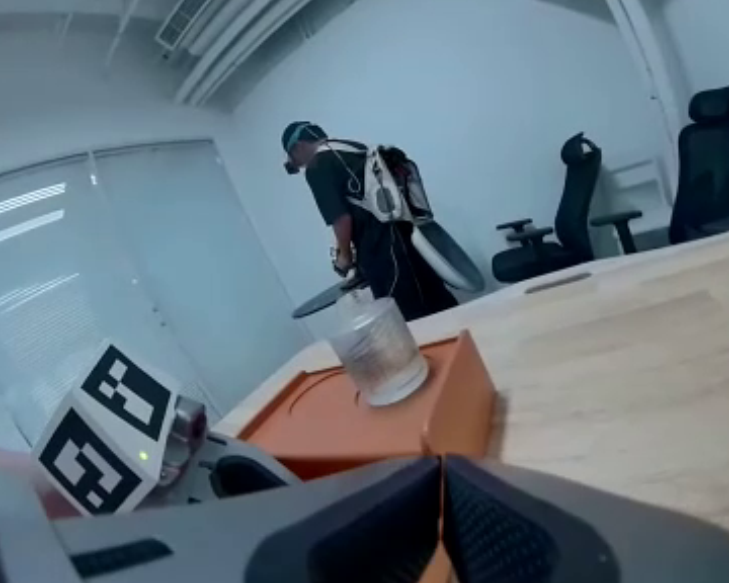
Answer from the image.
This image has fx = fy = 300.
**Given the spot at pixel [657, 320] and the spot at pixel [620, 122], return the one farther from the camera.**
The spot at pixel [620, 122] is deeper.

**How far is the spot at pixel [292, 247] from where the picture was taken?**
2.68 m from the camera.

**Relative to the camera, is the spot at pixel [541, 268] farther off than the spot at pixel [628, 482]? (yes/no)**
Yes

**which one is more distant the spot at pixel [276, 326] or the spot at pixel [373, 403]**
Probably the spot at pixel [276, 326].

